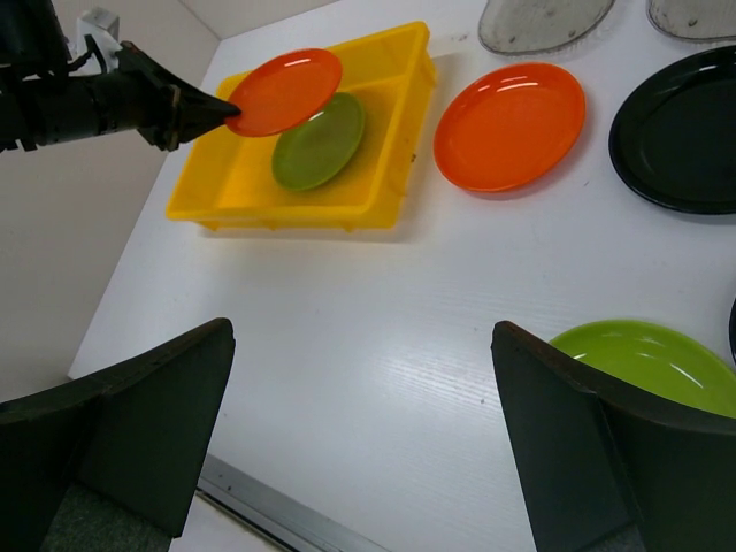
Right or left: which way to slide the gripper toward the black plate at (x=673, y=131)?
Right.
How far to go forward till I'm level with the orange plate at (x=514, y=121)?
0.328 meters.
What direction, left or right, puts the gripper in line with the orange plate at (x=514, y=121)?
Right.
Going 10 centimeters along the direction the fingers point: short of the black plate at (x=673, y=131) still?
Yes.
